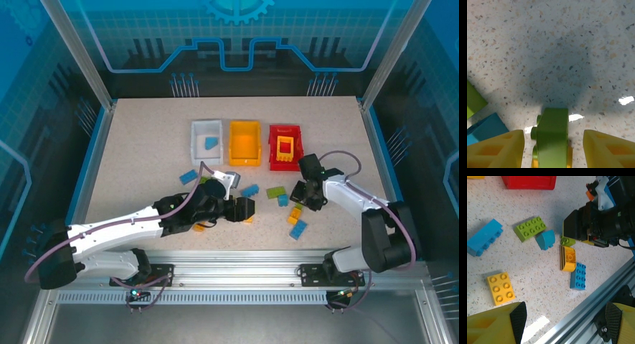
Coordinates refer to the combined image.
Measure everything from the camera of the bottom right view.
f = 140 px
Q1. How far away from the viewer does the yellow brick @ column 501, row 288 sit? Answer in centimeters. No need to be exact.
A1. 22 centimeters from the camera.

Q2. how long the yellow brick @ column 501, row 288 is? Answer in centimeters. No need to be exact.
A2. It measures roughly 5 centimeters.

